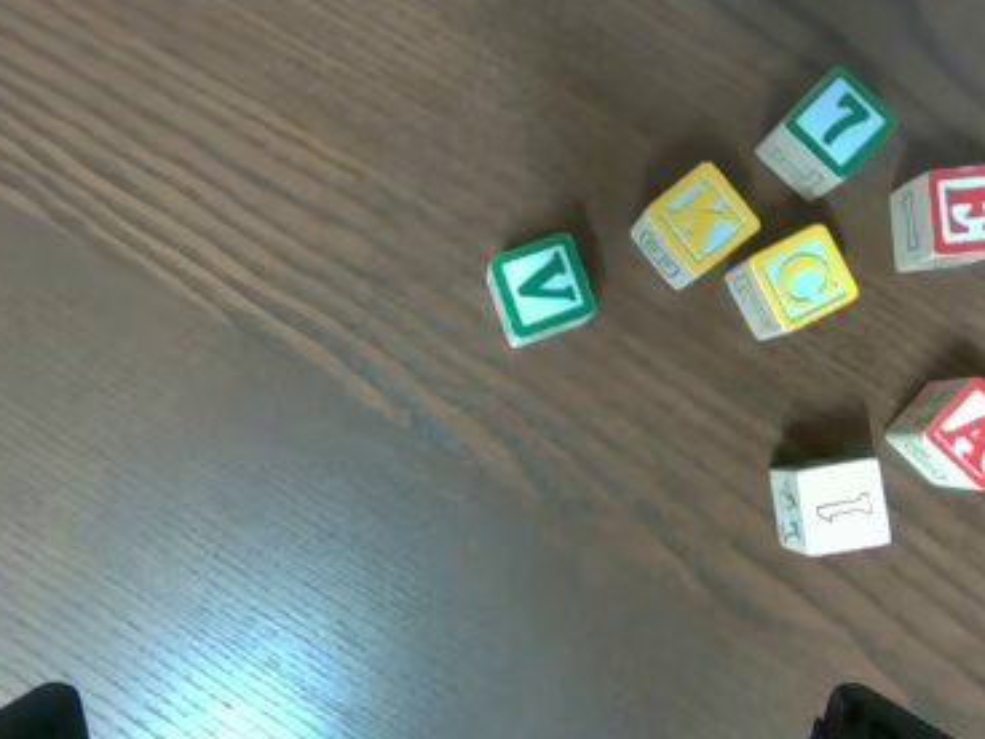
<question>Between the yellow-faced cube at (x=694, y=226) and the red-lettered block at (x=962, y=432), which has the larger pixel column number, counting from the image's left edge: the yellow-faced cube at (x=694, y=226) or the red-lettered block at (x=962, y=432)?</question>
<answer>The red-lettered block.</answer>
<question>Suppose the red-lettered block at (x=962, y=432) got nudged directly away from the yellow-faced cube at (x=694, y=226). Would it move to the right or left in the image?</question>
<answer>Right.</answer>
